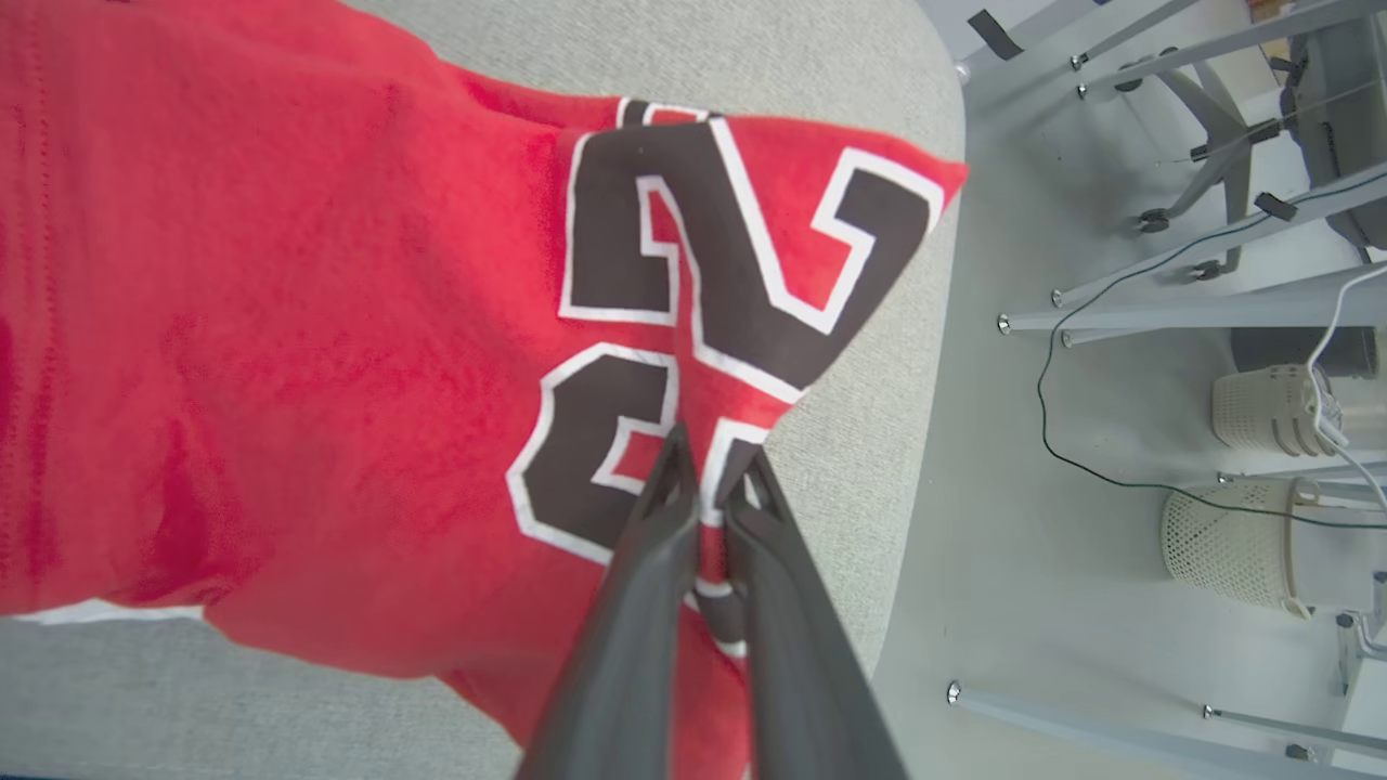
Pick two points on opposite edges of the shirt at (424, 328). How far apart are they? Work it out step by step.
Real size ≈ 15.0 cm
Opposite edges: (342, 667), (485, 78)
Size in the image = √((485 − 342)² + (667 − 78)²) = 606 px
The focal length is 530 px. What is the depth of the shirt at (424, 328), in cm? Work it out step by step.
Distance = focal length × real size ÷ size in the image = 530 × 15.0 ÷ 606 = 13.1 cm
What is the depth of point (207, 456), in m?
0.120
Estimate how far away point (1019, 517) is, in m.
1.052
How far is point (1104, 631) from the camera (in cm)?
113.9
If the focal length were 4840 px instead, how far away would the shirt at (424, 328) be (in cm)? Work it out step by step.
Distance = focal length × real size ÷ size in the image = 4840 × 15.0 ÷ 606 = 119.8 cm
